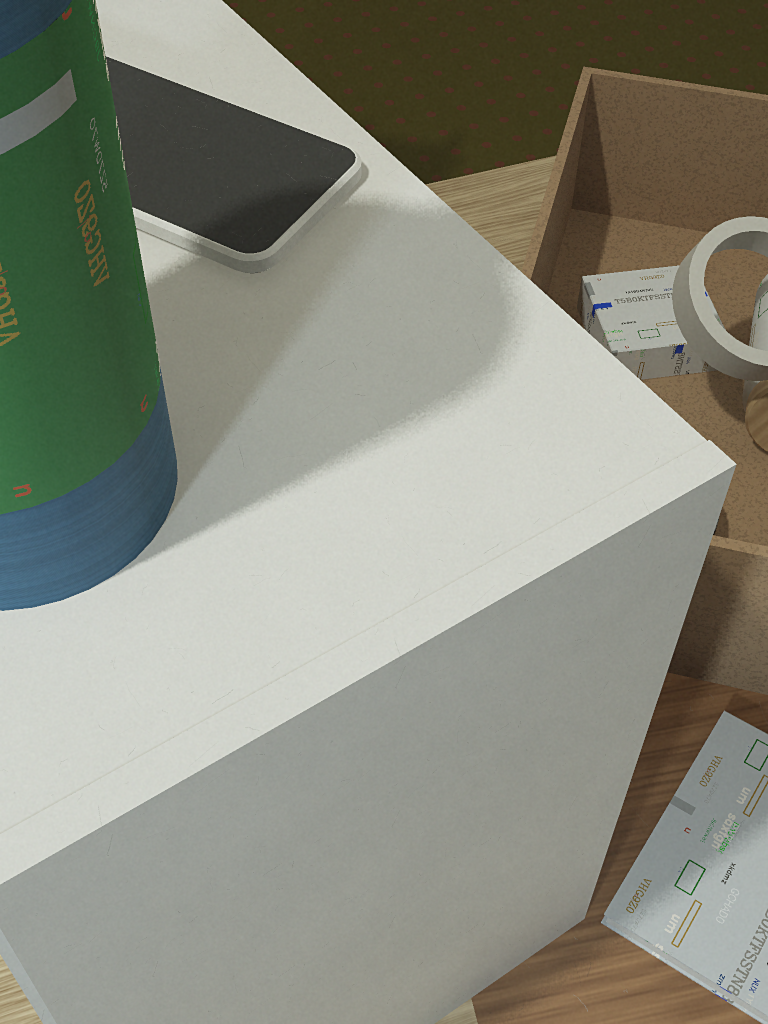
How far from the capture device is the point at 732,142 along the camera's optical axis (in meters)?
0.92

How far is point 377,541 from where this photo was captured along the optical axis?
0.36 meters

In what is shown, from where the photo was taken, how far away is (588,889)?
24.34 inches

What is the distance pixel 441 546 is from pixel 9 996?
0.40 meters

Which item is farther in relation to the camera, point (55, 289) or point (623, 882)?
point (623, 882)

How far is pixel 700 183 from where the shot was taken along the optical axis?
952 millimetres

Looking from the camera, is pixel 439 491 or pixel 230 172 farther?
pixel 230 172

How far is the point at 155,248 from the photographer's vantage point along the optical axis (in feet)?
1.44

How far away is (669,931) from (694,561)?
0.973 feet

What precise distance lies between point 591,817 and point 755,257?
0.56 metres

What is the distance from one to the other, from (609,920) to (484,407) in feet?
1.16

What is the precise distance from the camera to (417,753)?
38.9 centimetres

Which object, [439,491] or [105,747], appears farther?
[439,491]

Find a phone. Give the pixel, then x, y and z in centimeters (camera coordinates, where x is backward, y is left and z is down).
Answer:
(222,171), at (-45.3, 5.6, -11.8)

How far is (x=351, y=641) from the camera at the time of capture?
0.34 metres

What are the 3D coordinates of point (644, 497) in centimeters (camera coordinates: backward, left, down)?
(-37.3, -7.5, -0.4)

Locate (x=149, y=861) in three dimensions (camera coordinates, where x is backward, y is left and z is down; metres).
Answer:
(-0.335, 0.060, 0.090)

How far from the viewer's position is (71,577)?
345 mm
